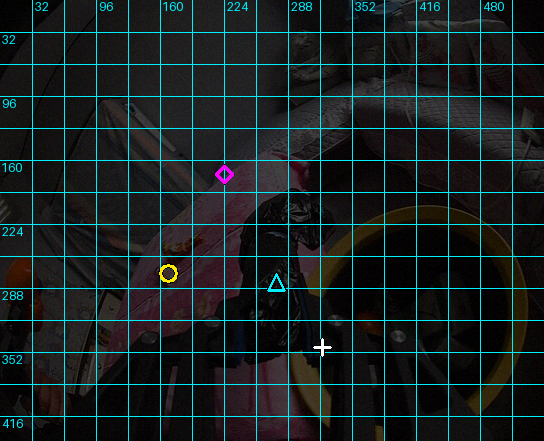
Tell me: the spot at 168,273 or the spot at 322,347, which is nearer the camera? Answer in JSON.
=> {"answer": "spot at 322,347"}
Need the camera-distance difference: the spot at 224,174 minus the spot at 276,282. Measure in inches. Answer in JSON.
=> {"answer_in": 45.6}
